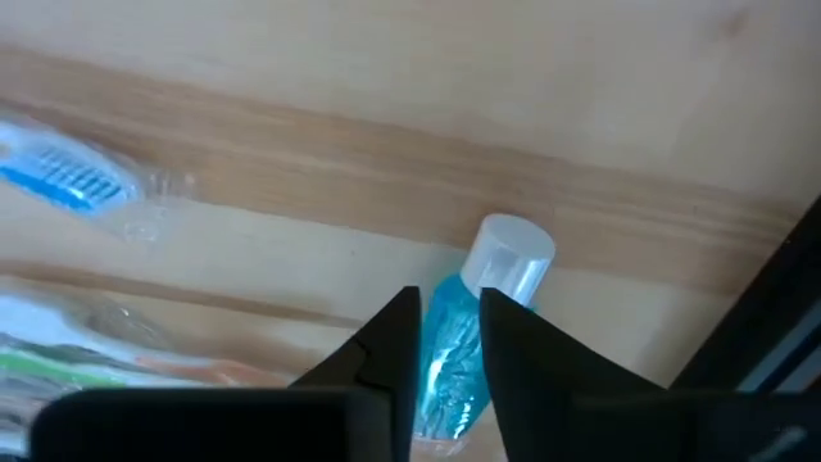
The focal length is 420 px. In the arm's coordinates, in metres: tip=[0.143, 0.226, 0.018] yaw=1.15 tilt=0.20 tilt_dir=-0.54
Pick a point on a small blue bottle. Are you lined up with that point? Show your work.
Small blue bottle: pixel (511, 254)
Going straight down, the gripper lands at: (443, 239)
Gap right in the picture ≈ 0.019 m
Gap up in the picture ≈ 0.002 m
Picture right, in the arm's axes = (cos(yaw), sin(yaw)) = (cos(1.15), sin(1.15)) = (0.408, 0.913)
Picture up, in the arm's axes = (-sin(yaw), cos(yaw)) = (-0.913, 0.408)
Move = gap right × picture right + gap up × picture up = 0.019 × (0.408, 0.913) + 0.002 × (-0.913, 0.408) = (0.006, 0.018) m
New position = tip + move = (0.143, 0.226) + (0.006, 0.018) = (0.149, 0.244) m
Length of the move = √(0.006² + 0.018²) = 0.019 m
Lined up (within 0.02 m)? 0.019 < 0.02, so yes
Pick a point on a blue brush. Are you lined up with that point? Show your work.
Blue brush: pixel (53, 166)
Going straight down, the gripper lands at: (443, 239)
Gap right in the picture ≈ -0.106 m
Gap up in the picture ≈ 0.030 m
Picture right, in the arm's axes = (cos(yaw), sin(yaw)) = (cos(1.15), sin(1.15)) = (0.408, 0.913)
Picture up, in the arm's axes = (-sin(yaw), cos(yaw)) = (-0.913, 0.408)
Move = gap right × picture right + gap up × picture up = -0.106 × (0.408, 0.913) + 0.030 × (-0.913, 0.408) = (-0.071, -0.085) m
New position = tip + move = (0.143, 0.226) + (-0.071, -0.085) = (0.072, 0.141) m
Length of the move = √((-0.071)² + (-0.085)²) = 0.111 m
Lined up (within 0.02 m)? 0.111 ≥ 0.02, so no
